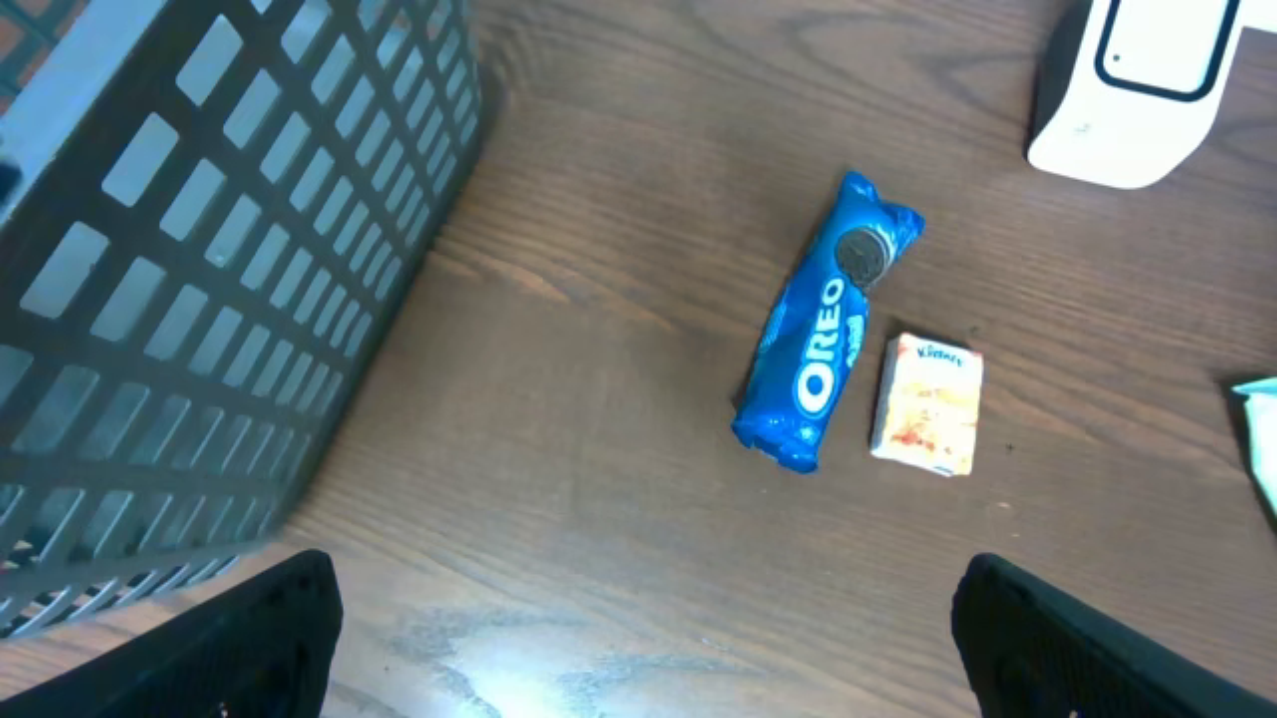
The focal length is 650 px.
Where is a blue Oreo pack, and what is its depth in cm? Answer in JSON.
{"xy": [823, 330], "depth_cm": 38.7}
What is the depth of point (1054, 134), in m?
0.420
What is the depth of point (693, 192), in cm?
44.6
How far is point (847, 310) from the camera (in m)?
0.386
